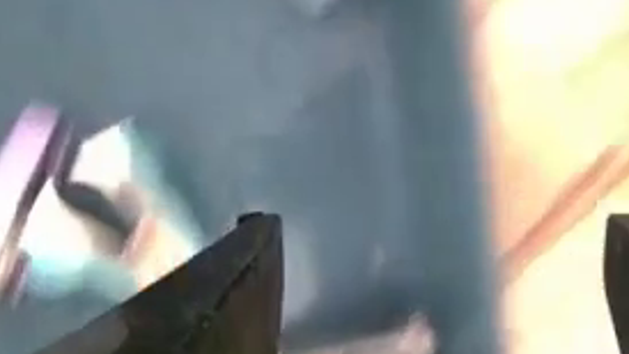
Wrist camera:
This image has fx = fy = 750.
Estimate how far the point at (432, 28) lies from the point at (193, 136) in the physical scene.
a: 59 mm
b: 89 mm
b
In this picture, how far from the camera is the point at (246, 72)?
a: 474 mm
b: 956 mm
c: 235 mm
c
Which is the far one, the point at (193, 136) or the point at (432, 28)?
a: the point at (193, 136)
b: the point at (432, 28)
a
Estimate the camera's range to the point at (76, 224).
a: 117 mm
b: 222 mm
b
Estimate how far from the lens the point at (226, 150) is.
a: 238 mm
b: 492 mm
a
Where along the depth axis is the point at (104, 295), counting from the camera?
a: 533 mm
b: 111 mm
c: 244 mm
c
Give me the range from the camera to the point at (141, 111).
a: 135 mm
b: 238 mm
b
Give the 3D distance separating the point at (104, 295) and the point at (141, 111).
a: 117 mm
b: 231 mm
c: 59 mm
d: 30 mm
c
